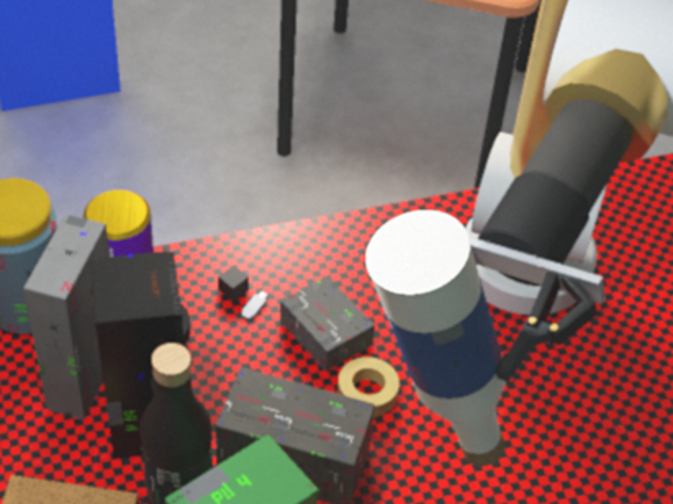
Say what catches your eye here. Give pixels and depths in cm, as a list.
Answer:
- box [326, 323]: 134.2 cm

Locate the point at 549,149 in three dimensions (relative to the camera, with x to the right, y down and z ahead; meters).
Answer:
(0.142, -0.068, 0.941)

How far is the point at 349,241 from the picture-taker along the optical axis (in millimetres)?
1461

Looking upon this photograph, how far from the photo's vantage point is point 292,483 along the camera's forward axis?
42.34 inches

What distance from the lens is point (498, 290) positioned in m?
1.39

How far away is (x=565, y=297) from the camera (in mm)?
1393

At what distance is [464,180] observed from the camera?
2601mm

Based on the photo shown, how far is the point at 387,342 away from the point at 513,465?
0.588 ft

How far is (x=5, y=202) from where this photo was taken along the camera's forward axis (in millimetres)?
1273

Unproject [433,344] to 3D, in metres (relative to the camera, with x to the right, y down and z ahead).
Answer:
(0.057, 0.055, 0.822)

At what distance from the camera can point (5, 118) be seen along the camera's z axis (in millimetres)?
2655

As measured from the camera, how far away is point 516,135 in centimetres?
130.0
